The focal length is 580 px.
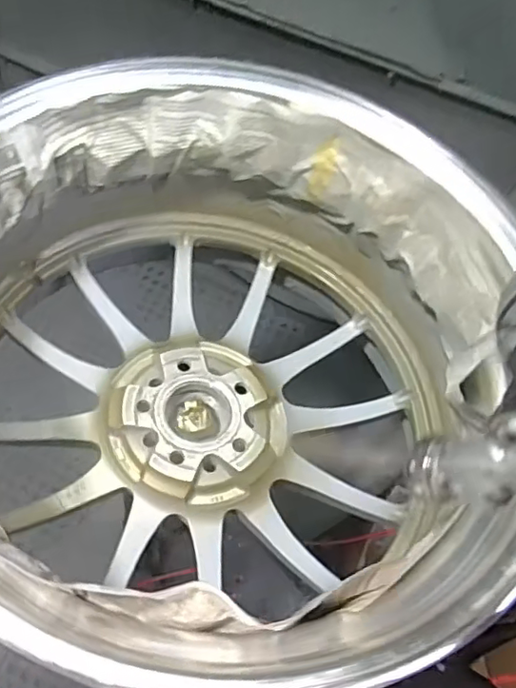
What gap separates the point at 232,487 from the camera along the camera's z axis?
51.2cm

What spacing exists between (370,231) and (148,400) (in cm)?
25.1

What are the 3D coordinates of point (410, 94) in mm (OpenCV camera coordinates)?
(270, -448, 1228)

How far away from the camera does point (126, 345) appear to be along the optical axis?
1.933 feet

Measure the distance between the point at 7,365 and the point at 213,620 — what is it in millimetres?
631

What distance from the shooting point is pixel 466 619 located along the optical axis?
313 millimetres

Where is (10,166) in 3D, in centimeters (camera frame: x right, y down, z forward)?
(-19.4, -13.4, 45.9)

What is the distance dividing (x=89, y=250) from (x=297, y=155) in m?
0.225

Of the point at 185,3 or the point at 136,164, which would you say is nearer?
the point at 136,164

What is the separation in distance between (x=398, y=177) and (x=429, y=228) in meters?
0.049

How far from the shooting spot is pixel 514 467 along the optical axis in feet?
0.766

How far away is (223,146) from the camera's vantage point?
53.9 cm

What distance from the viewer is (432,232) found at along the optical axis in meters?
0.520

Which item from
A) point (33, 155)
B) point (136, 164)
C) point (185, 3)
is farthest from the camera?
point (185, 3)

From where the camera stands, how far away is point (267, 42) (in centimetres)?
129.0

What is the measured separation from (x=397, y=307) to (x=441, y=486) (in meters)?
0.372

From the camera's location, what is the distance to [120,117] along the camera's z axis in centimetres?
51.6

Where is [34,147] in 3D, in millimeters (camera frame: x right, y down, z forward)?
(-178, -150, 467)

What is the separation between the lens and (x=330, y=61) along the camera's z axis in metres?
1.268

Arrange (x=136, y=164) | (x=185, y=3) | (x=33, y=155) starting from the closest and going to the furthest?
(x=33, y=155), (x=136, y=164), (x=185, y=3)

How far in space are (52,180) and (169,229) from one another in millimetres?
168

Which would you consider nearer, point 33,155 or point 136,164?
point 33,155
